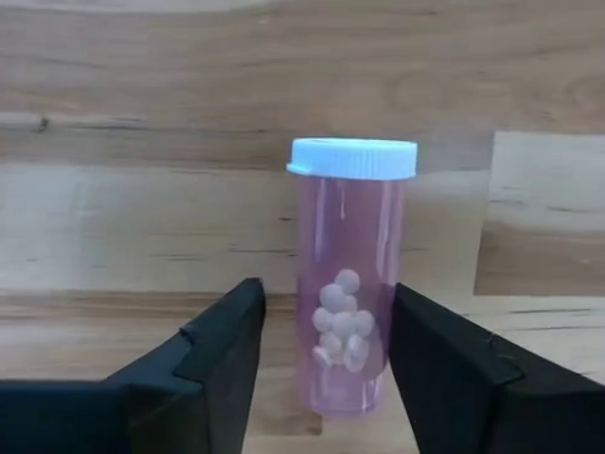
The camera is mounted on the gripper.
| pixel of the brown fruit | can't see any brown fruit |
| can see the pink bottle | 1 |
